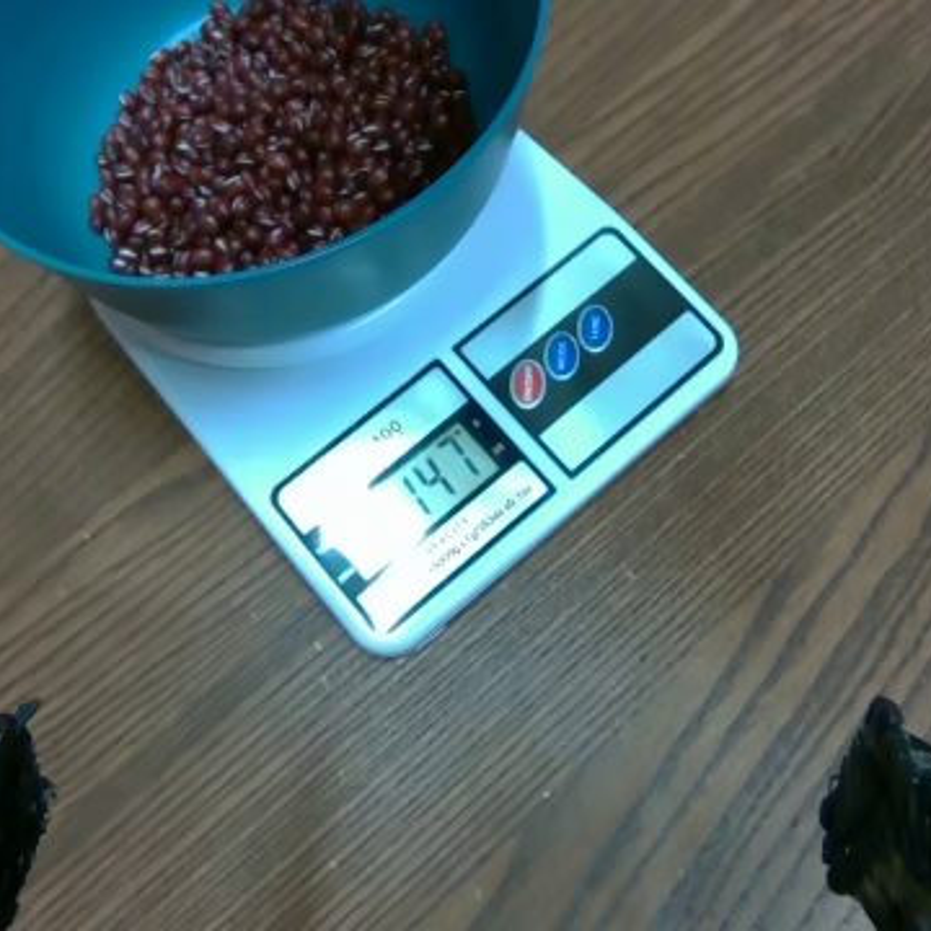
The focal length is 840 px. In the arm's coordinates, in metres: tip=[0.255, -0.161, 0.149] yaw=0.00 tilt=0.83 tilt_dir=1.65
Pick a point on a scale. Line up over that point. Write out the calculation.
Scale: pixel (619, 389)
Where the gripper would land: (495, 782)
Error right in the picture ≈ 0.040 m
Error up in the picture ≈ 0.114 m
Picture right, in the arm's axes = (cos(yaw), sin(yaw)) = (cos(0.00), sin(0.00)) = (1.000, 0.000)
Picture up, in the arm's axes = (-sin(yaw), cos(yaw)) = (0.000, 1.000)
Move = error right · picture right + error up · picture up = 0.040 · (1.000, 0.000) + 0.114 · (0.000, 1.000) = (0.040, 0.114) m
Goal = tip + move = (0.255, -0.161) + (0.040, 0.114) = (0.295, -0.047) m
Distance to move = √(0.040² + 0.114²) = 0.121 m
Lined up before the move (within 0.02 m)? 0.121 ≥ 0.02, so no
